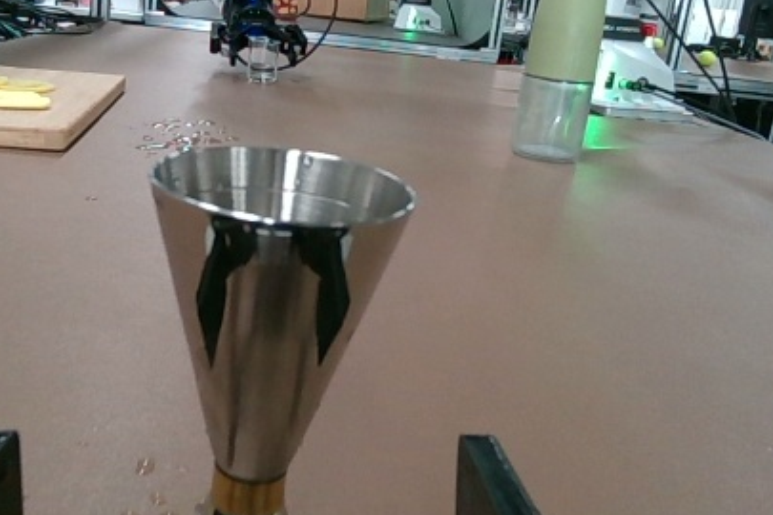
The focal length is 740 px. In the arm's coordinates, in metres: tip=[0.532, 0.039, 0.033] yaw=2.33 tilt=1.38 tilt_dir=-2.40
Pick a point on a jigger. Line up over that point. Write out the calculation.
Jigger: at (279, 237)
Where the gripper would land: (243, 447)
Error right in the image ≈ 0.003 m
Error up in the image ≈ -0.039 m (measured parallel to the ground, though from here the point appears above the landing spot)
Image right, in the arm's axes = (cos(yaw), sin(yaw)) = (cos(2.33), sin(2.33)) = (-0.688, 0.725)
Image up, in the arm's axes = (-sin(yaw), cos(yaw)) = (-0.725, -0.688)
Move = error right × image right + error up × image up = 0.003 × (-0.688, 0.725) + (-0.039) × (-0.725, -0.688) = (0.026, 0.029) m
Target = tip + move = (0.532, 0.039) + (0.026, 0.029) = (0.558, 0.068) m
Distance to move = √(0.026² + 0.029²) = 0.039 m
Lined up before the move (within 0.02 m)? 0.039 ≥ 0.02, so no
